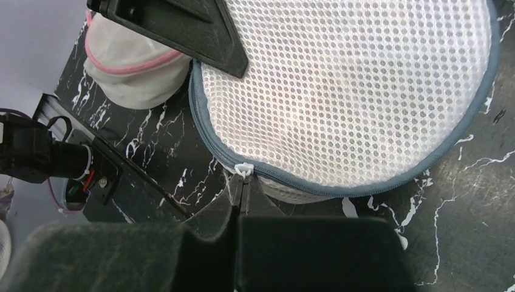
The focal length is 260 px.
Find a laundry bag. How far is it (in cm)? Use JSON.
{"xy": [354, 101], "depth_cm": 14.3}
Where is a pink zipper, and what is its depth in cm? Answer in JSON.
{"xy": [127, 70], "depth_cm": 31.4}
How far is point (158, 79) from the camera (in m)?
0.347
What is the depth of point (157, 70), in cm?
33.1
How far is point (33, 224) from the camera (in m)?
0.558
